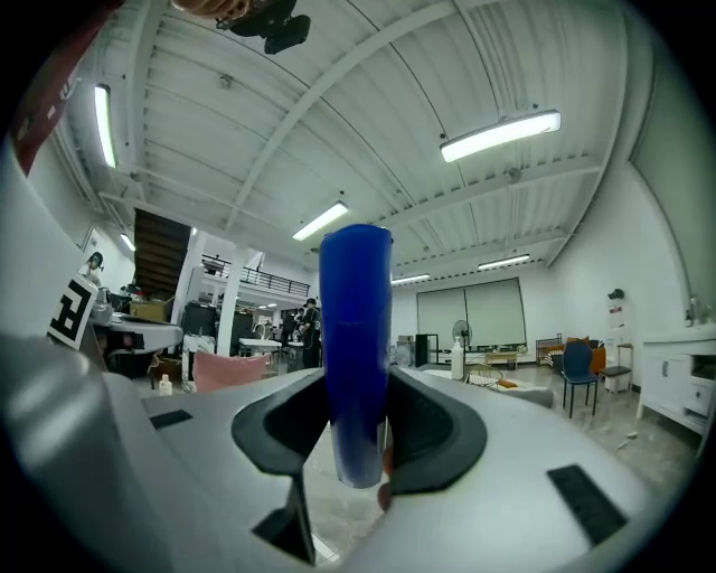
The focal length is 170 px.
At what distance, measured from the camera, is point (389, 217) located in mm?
2573

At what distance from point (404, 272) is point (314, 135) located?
3.752 meters

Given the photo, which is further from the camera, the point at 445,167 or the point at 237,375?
the point at 445,167

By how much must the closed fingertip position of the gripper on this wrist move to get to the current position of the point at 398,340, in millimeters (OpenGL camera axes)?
(1298, -1977, -5457)

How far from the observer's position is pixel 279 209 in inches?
96.64

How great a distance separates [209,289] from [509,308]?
461.38 inches

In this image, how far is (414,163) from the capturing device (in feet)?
5.383

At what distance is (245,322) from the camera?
2.910 metres

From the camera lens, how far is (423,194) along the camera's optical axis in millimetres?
2084

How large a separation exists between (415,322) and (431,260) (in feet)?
7.725

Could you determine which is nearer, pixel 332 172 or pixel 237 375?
pixel 237 375

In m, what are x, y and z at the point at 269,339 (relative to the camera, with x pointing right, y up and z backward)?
(-1.967, -1.230, -3.227)

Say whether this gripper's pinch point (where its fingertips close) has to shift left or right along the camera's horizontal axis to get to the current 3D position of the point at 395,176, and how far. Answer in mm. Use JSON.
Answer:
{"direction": "right", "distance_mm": 423}

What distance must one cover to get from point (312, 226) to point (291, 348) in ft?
9.239

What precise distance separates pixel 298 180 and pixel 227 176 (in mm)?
1008

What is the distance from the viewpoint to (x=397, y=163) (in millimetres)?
1666

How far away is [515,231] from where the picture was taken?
8.262 ft

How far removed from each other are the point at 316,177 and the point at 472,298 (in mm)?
5170

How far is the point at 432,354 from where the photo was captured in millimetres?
4761

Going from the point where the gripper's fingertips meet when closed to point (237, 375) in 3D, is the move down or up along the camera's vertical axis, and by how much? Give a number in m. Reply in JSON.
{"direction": "down", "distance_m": 0.671}

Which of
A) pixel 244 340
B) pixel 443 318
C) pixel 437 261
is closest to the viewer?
pixel 244 340

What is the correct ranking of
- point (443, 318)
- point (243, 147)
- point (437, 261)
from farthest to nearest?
point (443, 318), point (437, 261), point (243, 147)

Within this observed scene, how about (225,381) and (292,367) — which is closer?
(225,381)

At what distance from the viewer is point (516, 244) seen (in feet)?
8.954

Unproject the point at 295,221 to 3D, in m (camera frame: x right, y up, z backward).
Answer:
(-1.152, 1.074, -2.761)

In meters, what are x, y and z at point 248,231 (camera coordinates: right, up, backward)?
(-2.298, 1.041, -2.996)

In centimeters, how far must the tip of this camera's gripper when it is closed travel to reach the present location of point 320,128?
197.9
